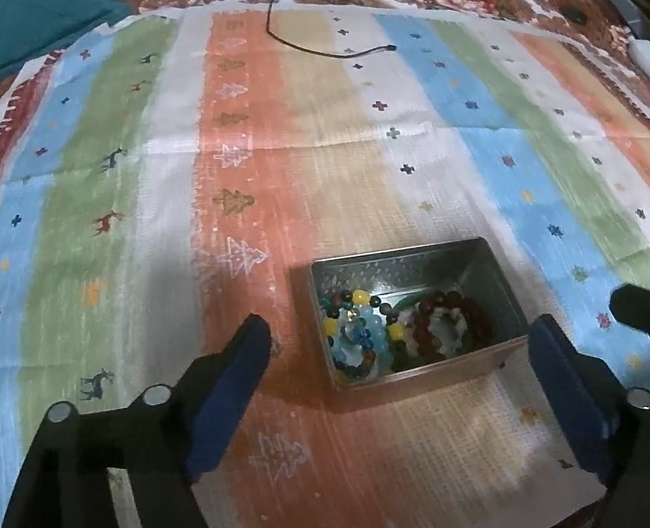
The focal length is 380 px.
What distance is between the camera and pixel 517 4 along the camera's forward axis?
0.76m

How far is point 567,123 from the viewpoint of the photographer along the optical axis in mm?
496

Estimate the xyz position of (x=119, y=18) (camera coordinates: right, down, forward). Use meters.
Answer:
(-0.434, -0.450, 0.557)

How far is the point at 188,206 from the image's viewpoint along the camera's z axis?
347 mm

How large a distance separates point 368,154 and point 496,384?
27.6 centimetres

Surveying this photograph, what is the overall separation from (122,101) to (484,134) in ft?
1.61

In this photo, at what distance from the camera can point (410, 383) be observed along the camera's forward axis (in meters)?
0.23

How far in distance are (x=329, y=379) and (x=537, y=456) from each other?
0.17m

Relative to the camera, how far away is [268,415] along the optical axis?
0.827 ft

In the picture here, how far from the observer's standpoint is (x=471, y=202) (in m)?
0.38

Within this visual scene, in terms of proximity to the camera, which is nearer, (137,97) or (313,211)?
(313,211)

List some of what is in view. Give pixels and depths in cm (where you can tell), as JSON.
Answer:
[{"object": "rectangular metal tin", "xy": [414, 312], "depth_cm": 30.2}, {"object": "dark red beaded bracelet", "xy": [455, 318]}]

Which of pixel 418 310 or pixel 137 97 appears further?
pixel 137 97

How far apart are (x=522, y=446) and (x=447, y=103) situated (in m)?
0.44

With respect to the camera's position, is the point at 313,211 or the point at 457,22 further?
the point at 457,22

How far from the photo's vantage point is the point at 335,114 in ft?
1.46

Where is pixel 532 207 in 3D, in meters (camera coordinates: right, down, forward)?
(0.236, -0.062, 0.388)

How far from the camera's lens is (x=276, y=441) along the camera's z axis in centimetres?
24.2
